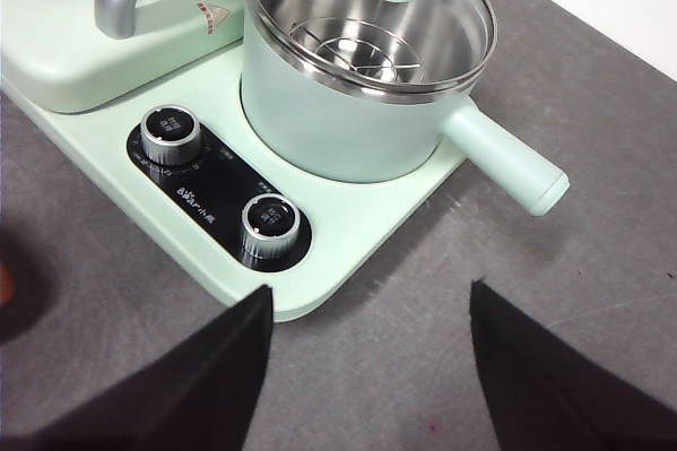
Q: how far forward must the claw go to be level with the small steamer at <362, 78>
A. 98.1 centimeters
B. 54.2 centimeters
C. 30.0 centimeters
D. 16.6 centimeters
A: D
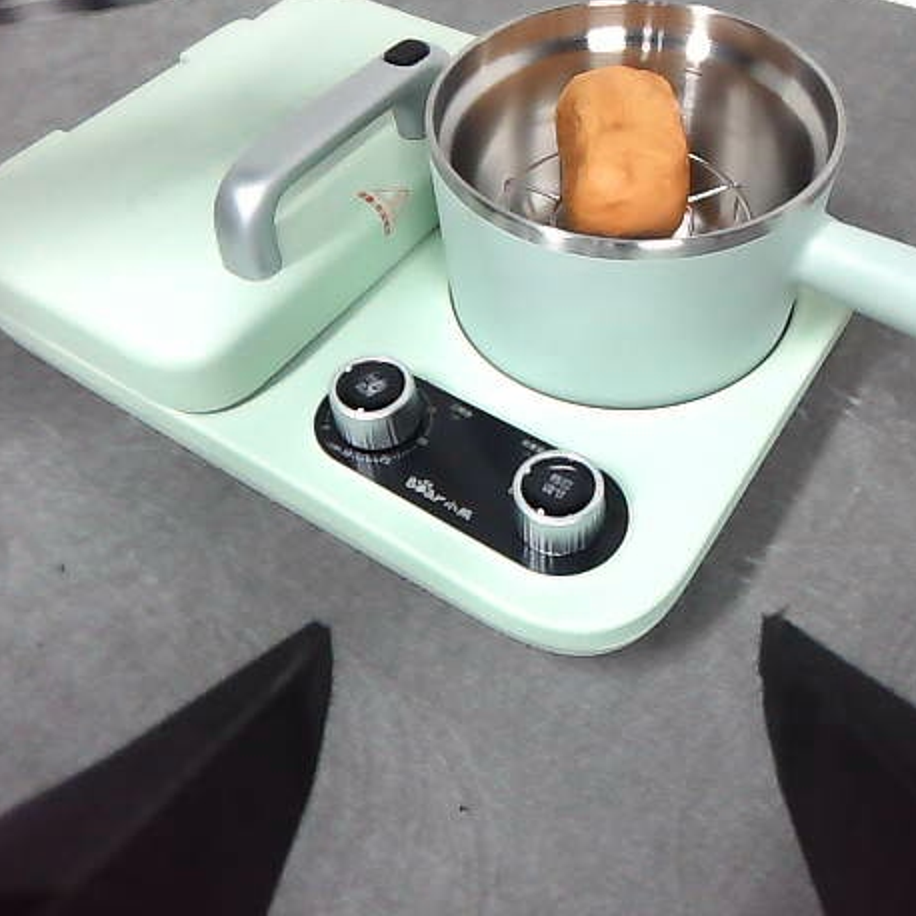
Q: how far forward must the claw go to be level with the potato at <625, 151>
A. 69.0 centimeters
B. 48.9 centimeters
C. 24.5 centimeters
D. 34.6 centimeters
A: C
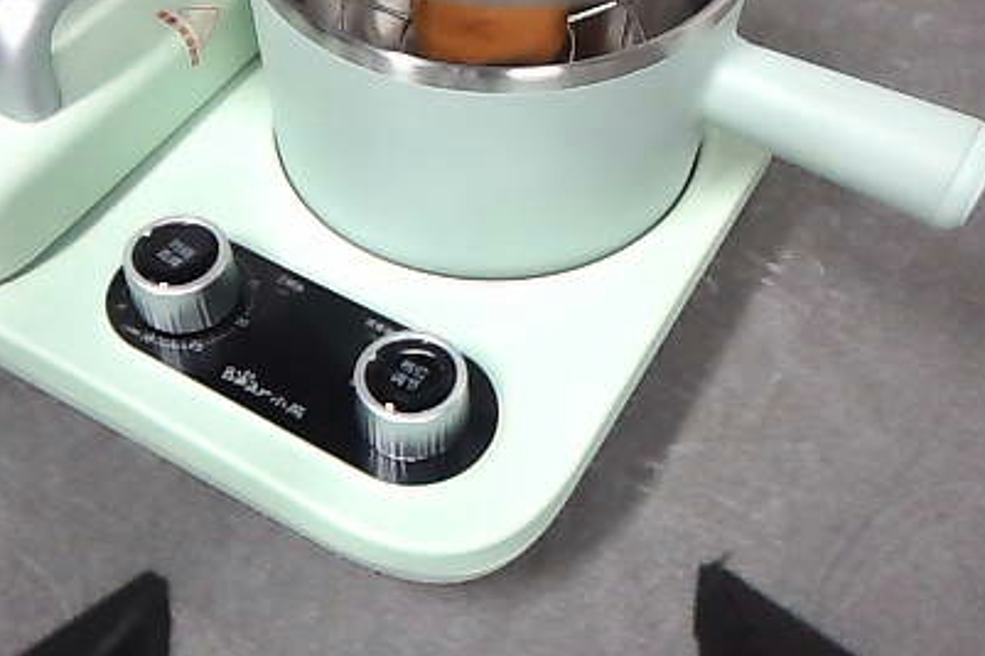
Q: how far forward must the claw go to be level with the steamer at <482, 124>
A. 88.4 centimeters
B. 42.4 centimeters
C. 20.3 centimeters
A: C
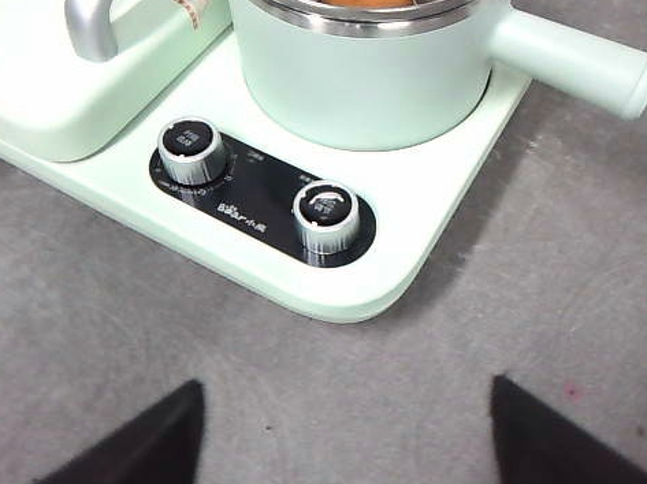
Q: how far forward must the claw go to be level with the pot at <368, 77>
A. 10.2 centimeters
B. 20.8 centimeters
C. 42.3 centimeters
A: B
